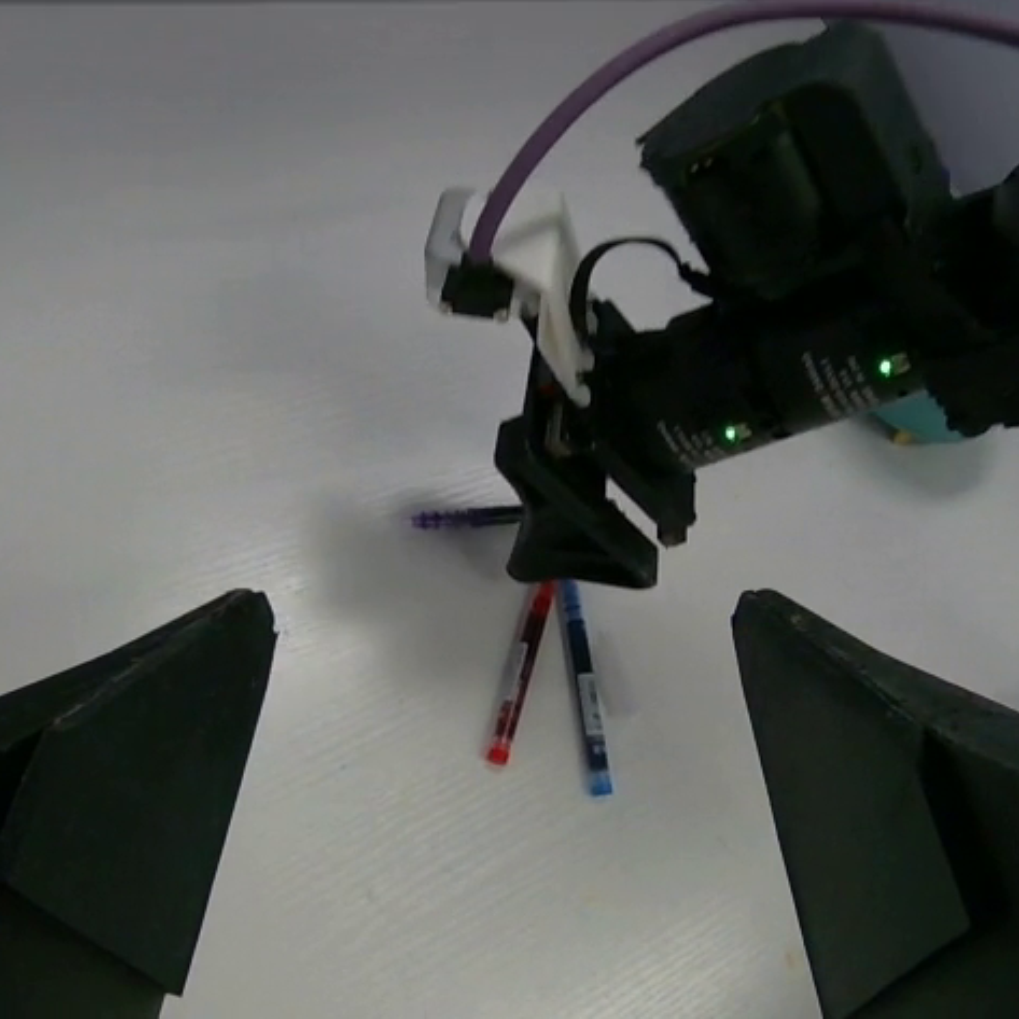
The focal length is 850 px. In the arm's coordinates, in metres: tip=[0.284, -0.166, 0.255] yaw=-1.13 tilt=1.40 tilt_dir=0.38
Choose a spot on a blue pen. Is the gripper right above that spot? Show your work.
Blue pen: pixel (574, 619)
Spot straight below the gripper: (323, 814)
Offset right in the picture ≈ 0.110 m
Offset up in the picture ≈ 0.098 m
Picture right, in the arm's axes = (cos(yaw), sin(yaw)) = (cos(-1.13), sin(-1.13)) = (0.427, -0.904)
Picture up, in the arm's axes = (-sin(yaw), cos(yaw)) = (0.904, 0.427)
Move = offset right · picture right + offset up · picture up = 0.110 · (0.427, -0.904) + 0.098 · (0.904, 0.427) = (0.136, -0.058) m
Target = tip + move = (0.284, -0.166) + (0.136, -0.058) = (0.420, -0.224) m
Distance to move = √(0.136² + (-0.058)²) = 0.148 m
Lined up (within 0.02 m)? 0.148 ≥ 0.02, so no
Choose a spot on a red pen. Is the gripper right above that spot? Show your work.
Red pen: pixel (531, 636)
Spot straight below the gripper: (323, 814)
Offset right in the picture ≈ 0.088 m
Offset up in the picture ≈ 0.087 m
Picture right, in the arm's axes = (cos(yaw), sin(yaw)) = (cos(-1.13), sin(-1.13)) = (0.427, -0.904)
Picture up, in the arm's axes = (-sin(yaw), cos(yaw)) = (0.904, 0.427)
Move = offset right · picture right + offset up · picture up = 0.088 · (0.427, -0.904) + 0.087 · (0.904, 0.427) = (0.116, -0.042) m
Target = tip + move = (0.284, -0.166) + (0.116, -0.042) = (0.400, -0.208) m
Distance to move = √(0.116² + (-0.042)²) = 0.123 m
Lined up (within 0.02 m)? 0.123 ≥ 0.02, so no
